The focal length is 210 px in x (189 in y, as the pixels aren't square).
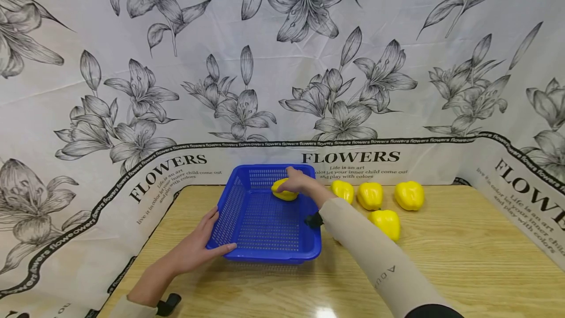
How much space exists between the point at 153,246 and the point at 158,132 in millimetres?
362

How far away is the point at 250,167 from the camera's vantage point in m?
0.725

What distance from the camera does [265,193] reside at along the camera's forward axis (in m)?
0.730

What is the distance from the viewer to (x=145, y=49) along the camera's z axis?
51.3 centimetres

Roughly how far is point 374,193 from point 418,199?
0.118 m

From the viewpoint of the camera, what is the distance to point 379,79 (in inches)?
20.95

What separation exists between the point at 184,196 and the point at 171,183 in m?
0.069

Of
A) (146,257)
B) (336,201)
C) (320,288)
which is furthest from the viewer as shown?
(146,257)

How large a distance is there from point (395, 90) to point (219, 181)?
634 millimetres

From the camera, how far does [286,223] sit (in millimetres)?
619

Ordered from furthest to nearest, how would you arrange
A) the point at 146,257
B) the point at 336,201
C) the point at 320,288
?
the point at 146,257
the point at 320,288
the point at 336,201

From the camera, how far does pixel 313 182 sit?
47.1 centimetres

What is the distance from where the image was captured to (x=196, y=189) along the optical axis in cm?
79.6

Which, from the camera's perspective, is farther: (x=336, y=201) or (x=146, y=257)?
(x=146, y=257)

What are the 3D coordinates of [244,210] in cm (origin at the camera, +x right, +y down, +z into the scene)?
(-9.3, 18.4, 67.7)

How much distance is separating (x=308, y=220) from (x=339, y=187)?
214mm

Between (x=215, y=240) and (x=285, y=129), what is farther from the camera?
(x=285, y=129)

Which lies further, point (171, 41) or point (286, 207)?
point (286, 207)

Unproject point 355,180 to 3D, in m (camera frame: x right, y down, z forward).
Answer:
(0.280, 0.083, 0.728)

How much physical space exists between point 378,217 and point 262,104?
1.483ft

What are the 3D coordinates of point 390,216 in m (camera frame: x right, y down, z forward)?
(0.295, 0.161, 0.540)

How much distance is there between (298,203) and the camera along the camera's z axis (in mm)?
668

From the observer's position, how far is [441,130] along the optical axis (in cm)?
59.0
